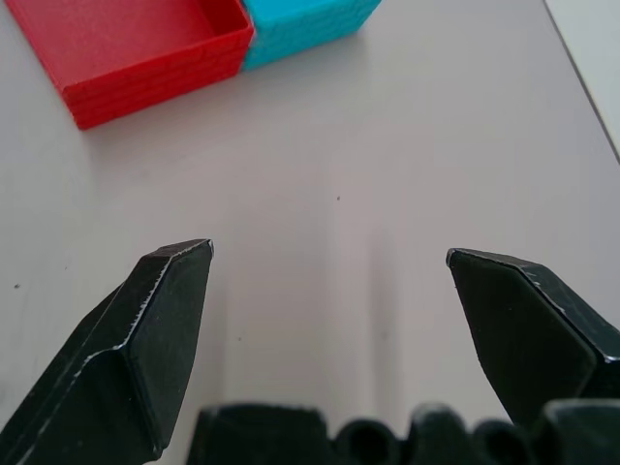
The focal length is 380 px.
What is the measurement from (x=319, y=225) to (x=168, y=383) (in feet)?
0.362

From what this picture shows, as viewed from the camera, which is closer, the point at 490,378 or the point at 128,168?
the point at 490,378

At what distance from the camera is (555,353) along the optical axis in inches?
2.53

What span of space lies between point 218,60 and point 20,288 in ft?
0.357

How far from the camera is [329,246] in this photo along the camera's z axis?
6.75 inches

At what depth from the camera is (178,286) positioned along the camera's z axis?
0.248ft

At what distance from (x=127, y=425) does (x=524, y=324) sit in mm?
72

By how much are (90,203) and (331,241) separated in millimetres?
98

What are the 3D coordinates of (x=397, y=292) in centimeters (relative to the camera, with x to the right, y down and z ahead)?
(4.3, 2.8, 17.8)

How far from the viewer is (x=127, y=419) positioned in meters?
0.062

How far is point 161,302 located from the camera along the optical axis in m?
0.067

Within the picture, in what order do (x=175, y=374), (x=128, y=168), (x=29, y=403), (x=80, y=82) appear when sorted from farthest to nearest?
(x=128, y=168) → (x=80, y=82) → (x=175, y=374) → (x=29, y=403)

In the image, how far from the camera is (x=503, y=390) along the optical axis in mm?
81

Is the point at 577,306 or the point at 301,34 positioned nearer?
the point at 577,306

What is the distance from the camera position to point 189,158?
0.158 metres

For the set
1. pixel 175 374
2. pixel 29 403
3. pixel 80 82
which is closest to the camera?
pixel 29 403

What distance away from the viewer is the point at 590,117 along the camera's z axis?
26.7 cm

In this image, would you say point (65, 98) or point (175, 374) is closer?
point (175, 374)

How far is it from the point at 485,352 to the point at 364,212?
0.333ft

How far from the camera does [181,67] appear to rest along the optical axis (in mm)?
140

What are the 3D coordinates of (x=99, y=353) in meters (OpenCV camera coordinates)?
(-0.030, 0.018, 0.056)

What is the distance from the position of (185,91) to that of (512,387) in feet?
0.501

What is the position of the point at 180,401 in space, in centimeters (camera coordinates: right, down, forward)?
(-2.5, 3.5, 7.8)
